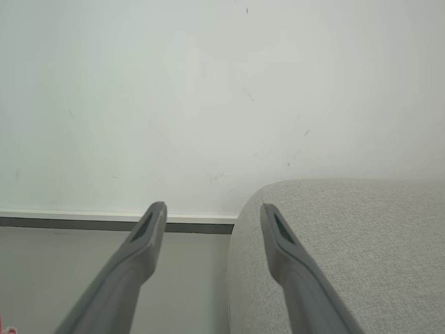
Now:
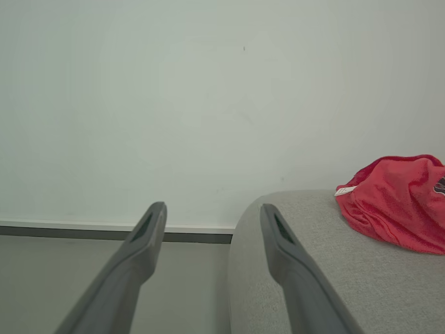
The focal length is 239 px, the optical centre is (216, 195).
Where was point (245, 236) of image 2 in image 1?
[245, 232]
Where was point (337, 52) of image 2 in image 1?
[355, 15]
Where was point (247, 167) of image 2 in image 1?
[249, 151]
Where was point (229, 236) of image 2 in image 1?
[230, 226]
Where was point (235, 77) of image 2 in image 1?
[236, 45]
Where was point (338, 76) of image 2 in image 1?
[354, 45]
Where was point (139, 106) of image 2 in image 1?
[125, 80]
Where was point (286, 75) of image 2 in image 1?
[295, 43]
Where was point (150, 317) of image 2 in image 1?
[142, 316]
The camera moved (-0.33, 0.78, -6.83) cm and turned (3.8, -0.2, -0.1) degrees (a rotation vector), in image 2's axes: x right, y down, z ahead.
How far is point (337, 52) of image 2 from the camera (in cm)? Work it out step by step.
Match in image 1: (355, 15)
Lens distortion: too large to triangulate
Estimated depth ~ 56.7 cm
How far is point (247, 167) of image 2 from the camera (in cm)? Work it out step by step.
Match in image 1: (249, 151)
Lens distortion: small
With the camera's turn undone = (249, 151) rotated by (-3.8, 0.2, 0.1) degrees = (250, 167)
Parallax in x = 250 - 247 = 3 px, too small to triangulate
Estimated depth ~ 71.6 cm
